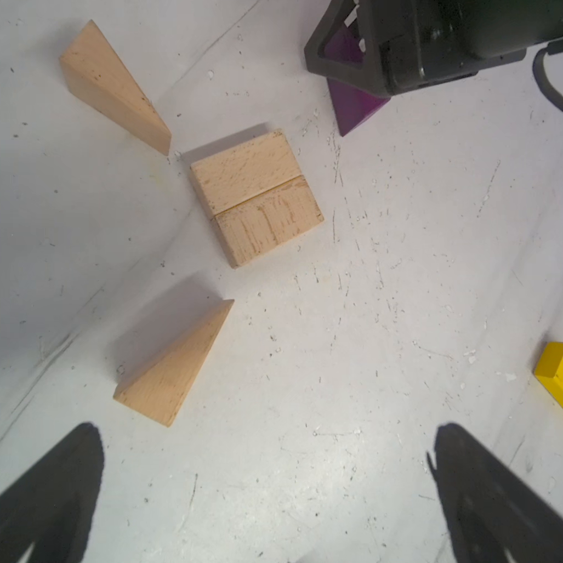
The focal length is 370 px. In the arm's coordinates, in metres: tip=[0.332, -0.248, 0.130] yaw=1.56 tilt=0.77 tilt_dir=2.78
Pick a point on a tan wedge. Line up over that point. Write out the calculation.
Tan wedge: pixel (114, 85)
Spot straight below the gripper: (210, 387)
Error right in the image ≈ -0.056 m
Error up in the image ≈ 0.135 m
Image right, in the arm's axes = (cos(yaw), sin(yaw)) = (cos(1.56), sin(1.56)) = (0.011, 1.000)
Image up, in the arm's axes = (-sin(yaw), cos(yaw)) = (-1.000, 0.011)
Move = error right · image right + error up · image up = -0.056 · (0.011, 1.000) + 0.135 · (-1.000, 0.011) = (-0.136, -0.055) m
Target = tip + move = (0.332, -0.248) + (-0.136, -0.055) = (0.196, -0.303) m
Length of the move = √((-0.136)² + (-0.055)²) = 0.147 m
Lined up before the move (within 0.02 m)? 0.147 ≥ 0.02, so no
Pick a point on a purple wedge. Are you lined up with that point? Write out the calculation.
Purple wedge: pixel (356, 106)
Spot straight below the gripper: (210, 387)
Error right in the image ≈ 0.084 m
Error up in the image ≈ 0.158 m
Image right, in the arm's axes = (cos(yaw), sin(yaw)) = (cos(1.56), sin(1.56)) = (0.011, 1.000)
Image up, in the arm's axes = (-sin(yaw), cos(yaw)) = (-1.000, 0.011)
Move = error right · image right + error up · image up = 0.084 · (0.011, 1.000) + 0.158 · (-1.000, 0.011) = (-0.157, 0.086) m
Target = tip + move = (0.332, -0.248) + (-0.157, 0.086) = (0.175, -0.162) m
Length of the move = √((-0.157)² + 0.086²) = 0.179 m
Lined up (within 0.02 m)? 0.179 ≥ 0.02, so no
